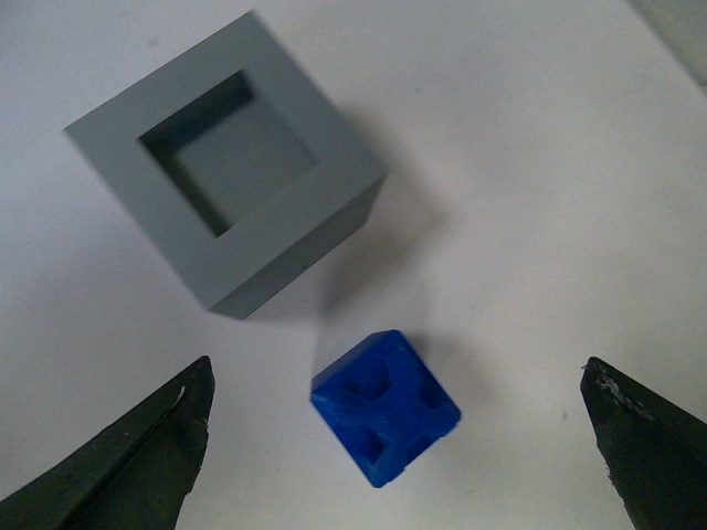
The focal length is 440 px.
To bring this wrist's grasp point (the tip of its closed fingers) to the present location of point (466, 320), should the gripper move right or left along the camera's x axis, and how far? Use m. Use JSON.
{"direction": "right", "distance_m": 0.058}

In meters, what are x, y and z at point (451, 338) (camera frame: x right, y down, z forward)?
(0.056, 0.039, 0.254)

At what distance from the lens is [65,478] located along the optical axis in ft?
0.207

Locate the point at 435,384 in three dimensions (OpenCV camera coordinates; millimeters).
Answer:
(31, 44, 168)

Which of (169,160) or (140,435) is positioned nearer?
(140,435)

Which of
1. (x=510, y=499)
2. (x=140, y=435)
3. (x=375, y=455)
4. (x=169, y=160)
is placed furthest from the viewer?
(x=510, y=499)

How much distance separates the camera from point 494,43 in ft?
0.988

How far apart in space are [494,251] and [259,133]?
0.157 meters

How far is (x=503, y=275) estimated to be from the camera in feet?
0.873

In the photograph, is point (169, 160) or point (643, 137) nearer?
point (169, 160)

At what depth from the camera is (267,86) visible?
184 millimetres

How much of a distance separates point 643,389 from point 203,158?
6.84 inches

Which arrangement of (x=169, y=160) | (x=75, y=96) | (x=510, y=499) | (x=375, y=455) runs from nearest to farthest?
1. (x=375, y=455)
2. (x=169, y=160)
3. (x=510, y=499)
4. (x=75, y=96)

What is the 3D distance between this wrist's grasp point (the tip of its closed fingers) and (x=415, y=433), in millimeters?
66

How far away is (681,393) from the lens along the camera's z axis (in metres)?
0.263

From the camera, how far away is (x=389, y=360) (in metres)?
0.163

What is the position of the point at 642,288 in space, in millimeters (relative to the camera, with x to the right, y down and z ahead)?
(182, 12, 275)

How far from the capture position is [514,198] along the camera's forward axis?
0.278 metres

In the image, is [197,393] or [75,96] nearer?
[197,393]

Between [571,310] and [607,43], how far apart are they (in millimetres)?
199

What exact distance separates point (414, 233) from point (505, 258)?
58mm

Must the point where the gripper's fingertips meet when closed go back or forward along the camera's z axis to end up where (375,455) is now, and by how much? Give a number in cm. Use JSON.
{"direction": "forward", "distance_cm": 6.0}

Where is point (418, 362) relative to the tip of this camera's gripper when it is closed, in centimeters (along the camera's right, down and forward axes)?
(1.7, 1.3, 6.7)

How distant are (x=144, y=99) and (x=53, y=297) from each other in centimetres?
13.0

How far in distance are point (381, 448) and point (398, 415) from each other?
0.61 inches

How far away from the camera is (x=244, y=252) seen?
17.0cm

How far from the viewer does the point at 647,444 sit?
3.16 inches
